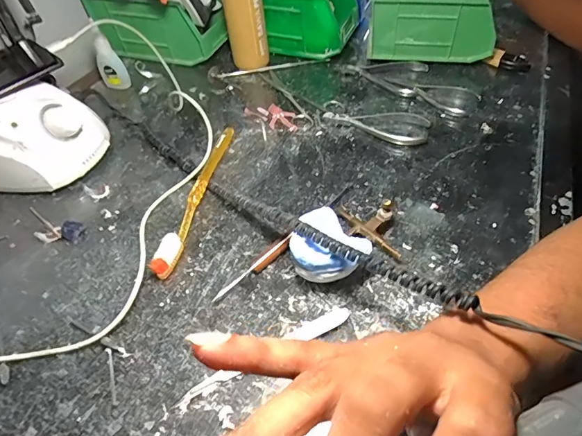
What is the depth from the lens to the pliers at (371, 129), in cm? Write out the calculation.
Edge pixels: (322, 116), (428, 128)
Physical size across the view: about 12.7 cm
Size in the image = sqrt((428 - 322)^2 + (128 - 116)^2) = 107 px
Focal length: about 410 px
Distance = focal length * physical size / size in the image = 410 * 12.7 / 107 = 48.7 cm
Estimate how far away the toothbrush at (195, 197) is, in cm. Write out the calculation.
Edge pixels: (231, 127), (157, 276)
Physical size across the view: about 16.1 cm
Size in the image = sqrt((231 - 157)^2 + (276 - 127)^2) = 166 px
Distance = focal length * physical size / size in the image = 410 * 16.1 / 166 = 39.8 cm
